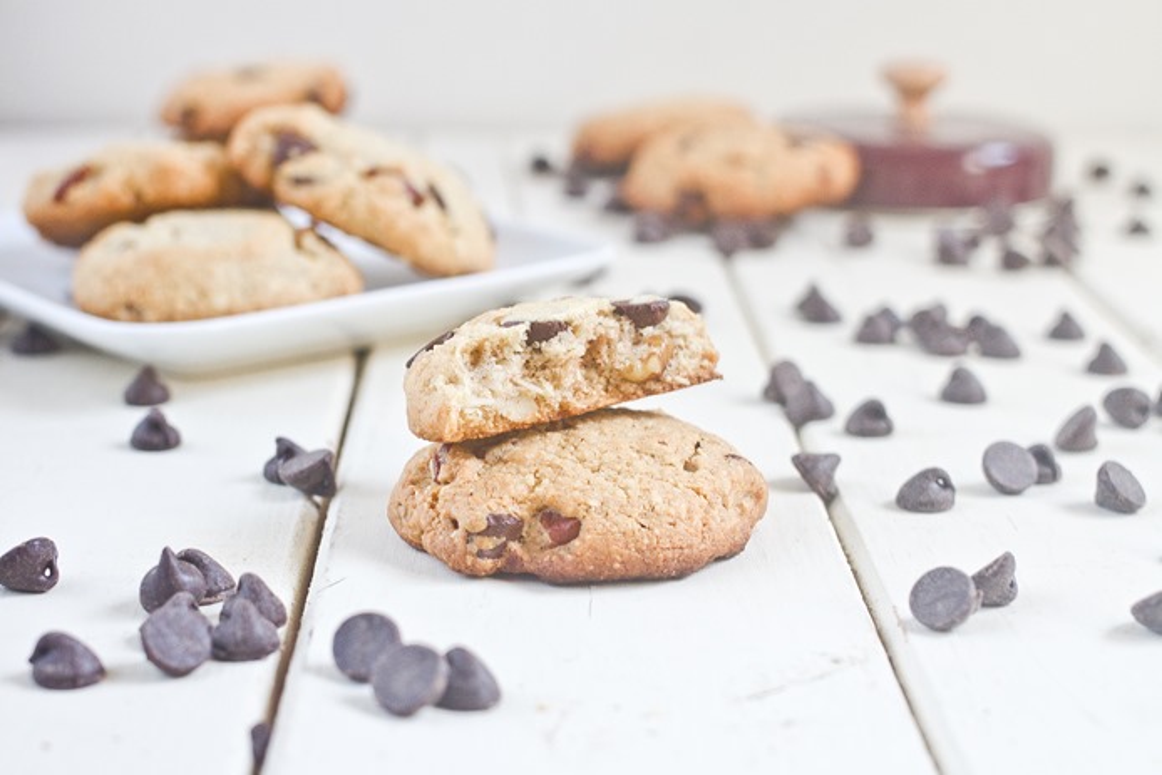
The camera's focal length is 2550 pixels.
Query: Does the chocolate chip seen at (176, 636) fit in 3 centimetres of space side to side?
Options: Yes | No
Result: Yes
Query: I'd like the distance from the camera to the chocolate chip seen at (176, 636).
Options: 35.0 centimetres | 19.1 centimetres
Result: 35.0 centimetres
